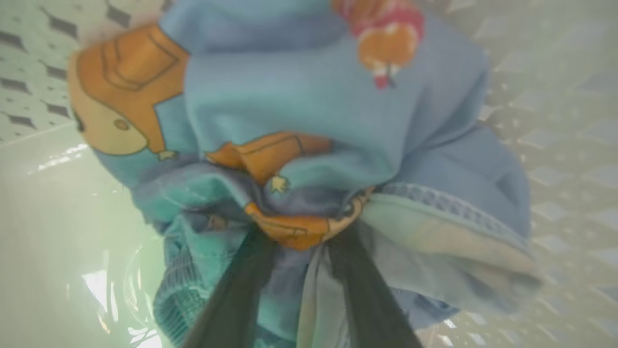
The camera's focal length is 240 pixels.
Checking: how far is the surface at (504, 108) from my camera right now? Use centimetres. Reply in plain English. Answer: Maybe 11.4 cm.
